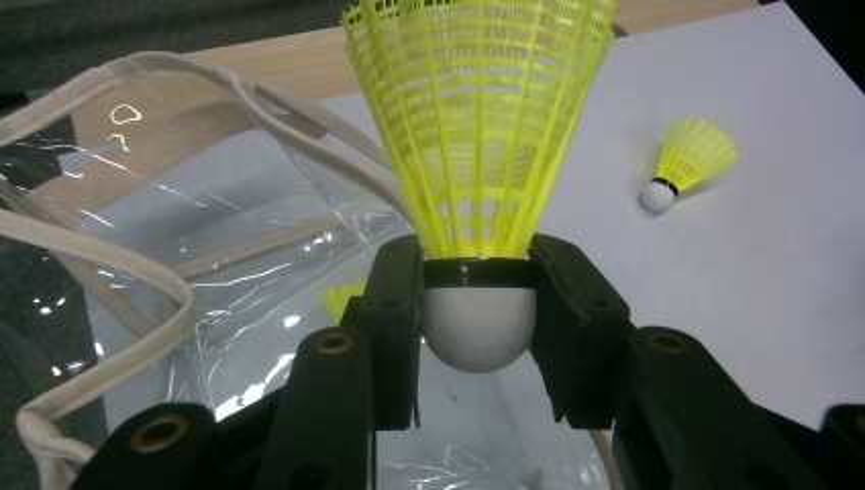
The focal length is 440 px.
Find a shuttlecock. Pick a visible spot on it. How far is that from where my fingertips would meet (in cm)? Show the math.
Where the fingertips would meet: pixel (470, 274), depth: about 11.4 cm
Shuttlecock: pixel (698, 154), depth: about 38.2 cm
Forward = object depth - fingertip depth = 38.2 - 11.4 = 26.8 cm
Right of the fingertips: about 22.1 cm
Down from the fingertips: about -8.6 cm
Total distance = sqrt(forward^2 + right^2 + down^2) = sqrt(26.8^2 + 22.1^2 + (-8.6)^2) = 35.8 cm
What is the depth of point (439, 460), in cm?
30.1
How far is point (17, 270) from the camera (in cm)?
25.4
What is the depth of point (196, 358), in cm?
30.1
